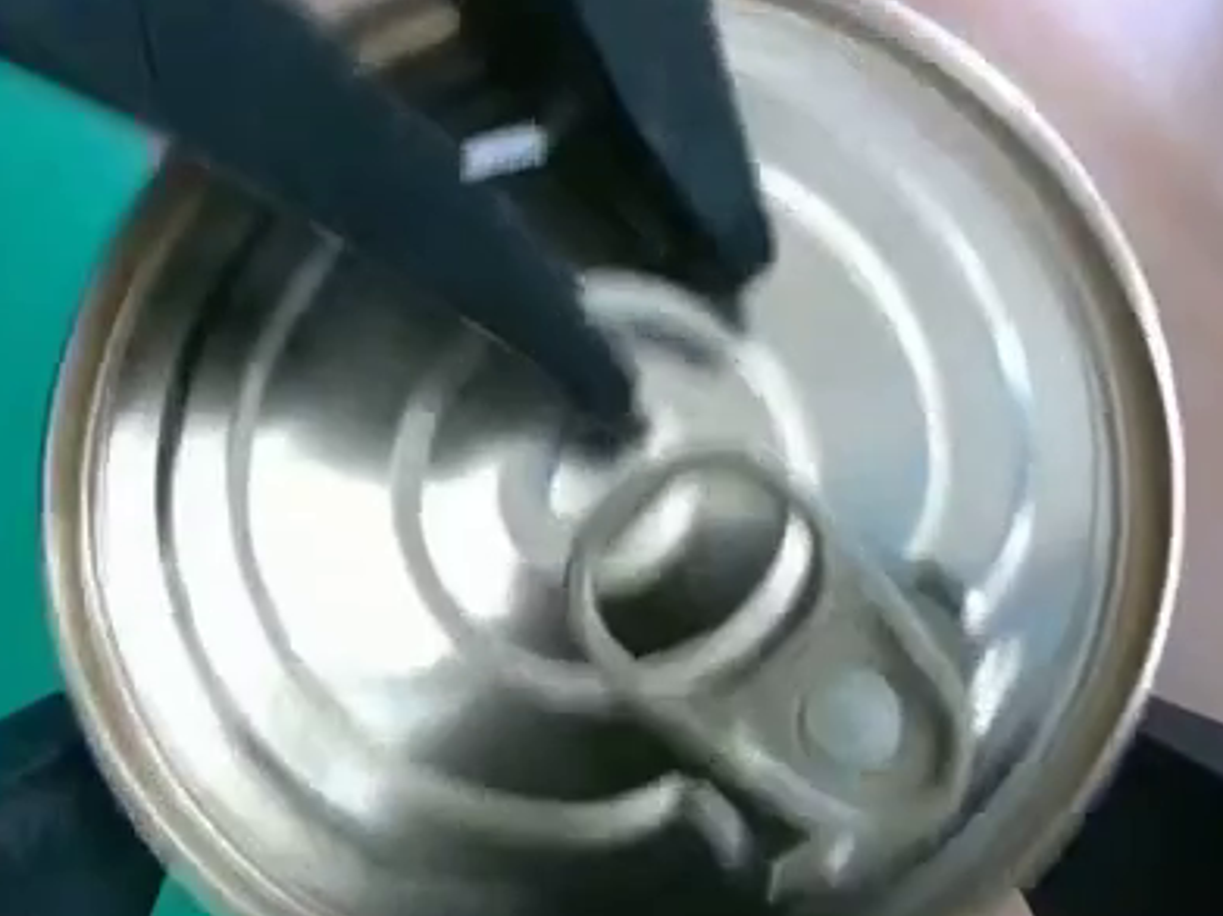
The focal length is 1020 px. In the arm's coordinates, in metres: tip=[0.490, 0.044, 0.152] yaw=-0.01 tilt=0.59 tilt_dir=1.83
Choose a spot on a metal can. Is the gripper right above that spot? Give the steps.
Metal can: at (326, 476)
Spot straight below the gripper: (606, 699)
Error right in the image ≈ -0.020 m
Error up in the image ≈ 0.017 m
Image right, in the arm's axes = (cos(yaw), sin(yaw)) = (cos(-0.01), sin(-0.01)) = (1.000, -0.010)
Image up, in the arm's axes = (-sin(yaw), cos(yaw)) = (0.010, 1.000)
Move = error right · image right + error up · image up = -0.020 · (1.000, -0.010) + 0.017 · (0.010, 1.000) = (-0.020, 0.017) m
Target = tip + move = (0.490, 0.044) + (-0.020, 0.017) = (0.470, 0.061) m
Length of the move = √((-0.020)² + 0.017²) = 0.026 m
Lined up (within 0.02 m)? 0.026 ≥ 0.02, so no
